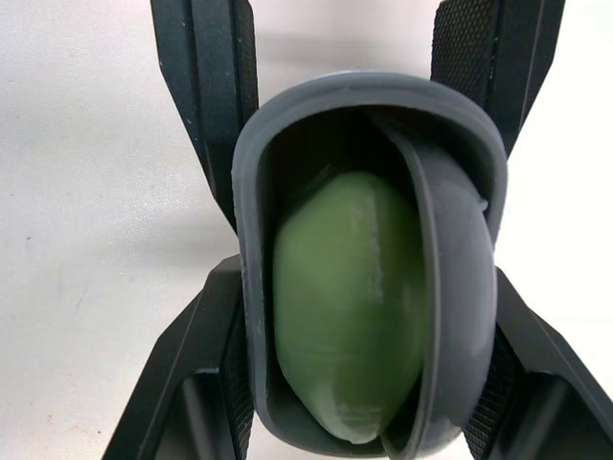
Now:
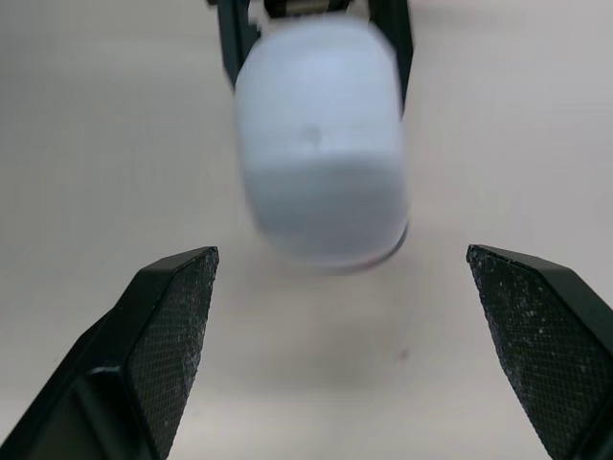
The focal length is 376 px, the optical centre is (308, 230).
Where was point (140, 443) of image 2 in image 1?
on the gripper
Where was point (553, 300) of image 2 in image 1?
on the gripper
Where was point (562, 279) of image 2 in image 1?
on the gripper
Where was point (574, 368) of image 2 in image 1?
on the gripper
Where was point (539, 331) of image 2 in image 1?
on the gripper
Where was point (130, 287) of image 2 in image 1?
on the gripper
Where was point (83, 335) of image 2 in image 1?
on the gripper
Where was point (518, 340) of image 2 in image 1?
on the gripper
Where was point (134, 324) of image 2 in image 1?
on the gripper
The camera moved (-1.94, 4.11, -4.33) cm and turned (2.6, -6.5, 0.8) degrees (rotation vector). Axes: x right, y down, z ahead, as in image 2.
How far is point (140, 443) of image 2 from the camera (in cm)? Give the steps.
Match in image 1: it moves with the camera, so can't triangulate
Depth by eye ~ 6.2 cm
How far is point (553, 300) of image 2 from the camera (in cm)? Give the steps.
Match in image 1: it moves with the camera, so can't triangulate
Depth by eye ~ 6.7 cm
